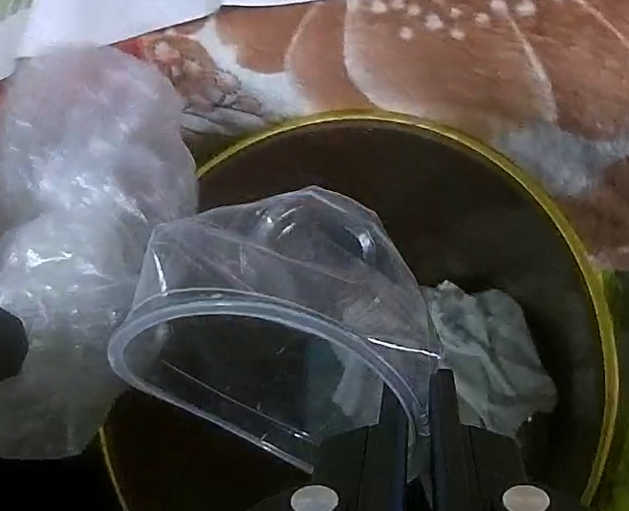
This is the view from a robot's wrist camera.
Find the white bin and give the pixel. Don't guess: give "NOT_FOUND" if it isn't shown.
NOT_FOUND

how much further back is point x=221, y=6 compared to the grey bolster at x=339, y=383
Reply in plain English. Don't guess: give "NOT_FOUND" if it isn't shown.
NOT_FOUND

